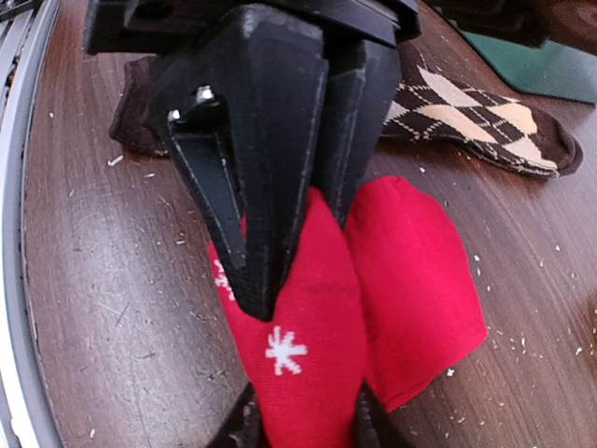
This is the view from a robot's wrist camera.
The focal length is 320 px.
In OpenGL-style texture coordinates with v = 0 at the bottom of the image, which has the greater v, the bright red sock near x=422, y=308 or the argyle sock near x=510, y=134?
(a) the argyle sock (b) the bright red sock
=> (a)
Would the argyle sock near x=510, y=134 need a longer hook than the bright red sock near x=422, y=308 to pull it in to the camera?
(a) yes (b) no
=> (a)
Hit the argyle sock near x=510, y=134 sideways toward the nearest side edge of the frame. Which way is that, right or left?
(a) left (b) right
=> (b)
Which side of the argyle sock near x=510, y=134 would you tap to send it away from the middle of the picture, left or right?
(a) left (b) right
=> (a)
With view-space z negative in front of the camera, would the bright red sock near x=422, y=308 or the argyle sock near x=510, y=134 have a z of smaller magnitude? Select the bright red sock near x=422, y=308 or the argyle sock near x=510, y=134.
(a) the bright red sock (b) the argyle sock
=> (a)
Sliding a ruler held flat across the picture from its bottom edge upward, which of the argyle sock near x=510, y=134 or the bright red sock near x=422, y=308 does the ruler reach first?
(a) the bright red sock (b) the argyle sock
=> (a)
